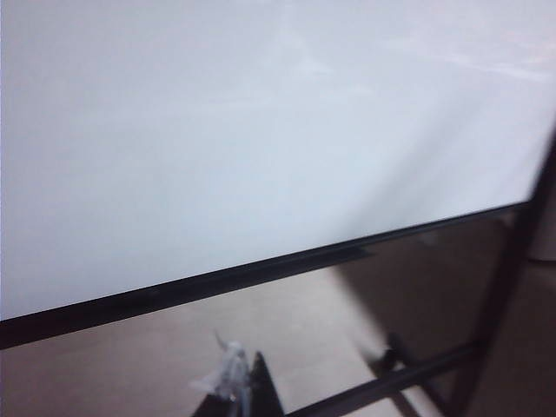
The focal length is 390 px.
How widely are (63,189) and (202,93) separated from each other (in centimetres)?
15.6

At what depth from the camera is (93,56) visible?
0.321m

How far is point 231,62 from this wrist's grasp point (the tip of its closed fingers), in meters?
0.321

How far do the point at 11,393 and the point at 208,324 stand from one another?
1.899 feet

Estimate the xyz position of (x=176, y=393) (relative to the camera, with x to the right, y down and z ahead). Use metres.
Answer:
(-0.306, 0.519, 1.116)

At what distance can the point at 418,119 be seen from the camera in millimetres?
478

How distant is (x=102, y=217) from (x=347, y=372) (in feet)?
3.216

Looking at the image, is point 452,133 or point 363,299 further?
point 363,299

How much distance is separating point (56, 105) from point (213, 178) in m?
0.153

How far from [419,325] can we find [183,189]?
1155 mm

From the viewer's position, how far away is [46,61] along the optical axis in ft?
1.021

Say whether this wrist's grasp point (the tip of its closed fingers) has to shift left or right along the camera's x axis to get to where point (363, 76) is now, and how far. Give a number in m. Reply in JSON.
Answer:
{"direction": "right", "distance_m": 0.093}

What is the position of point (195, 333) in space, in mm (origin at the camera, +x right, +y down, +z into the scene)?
(-297, 411, 1314)

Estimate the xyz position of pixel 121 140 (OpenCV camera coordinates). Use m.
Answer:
(-0.150, -0.063, 0.362)

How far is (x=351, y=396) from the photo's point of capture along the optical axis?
2.527ft

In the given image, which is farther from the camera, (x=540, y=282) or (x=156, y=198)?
(x=540, y=282)

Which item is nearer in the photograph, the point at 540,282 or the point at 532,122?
the point at 532,122

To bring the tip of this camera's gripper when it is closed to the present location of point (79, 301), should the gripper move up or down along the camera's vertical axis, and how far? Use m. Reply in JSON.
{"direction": "down", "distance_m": 0.063}

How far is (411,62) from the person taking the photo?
0.434 meters

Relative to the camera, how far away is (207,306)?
4.669 feet

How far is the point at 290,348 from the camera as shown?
1247 mm

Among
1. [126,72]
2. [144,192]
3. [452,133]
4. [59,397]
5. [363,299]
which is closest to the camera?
[126,72]

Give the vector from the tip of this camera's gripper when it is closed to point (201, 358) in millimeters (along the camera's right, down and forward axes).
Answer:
(-248, 422, 1127)

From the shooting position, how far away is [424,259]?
1661 millimetres

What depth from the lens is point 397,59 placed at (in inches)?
16.78

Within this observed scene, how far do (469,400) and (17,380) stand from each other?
123.6 cm

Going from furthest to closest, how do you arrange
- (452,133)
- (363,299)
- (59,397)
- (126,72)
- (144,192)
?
(363,299), (59,397), (452,133), (144,192), (126,72)
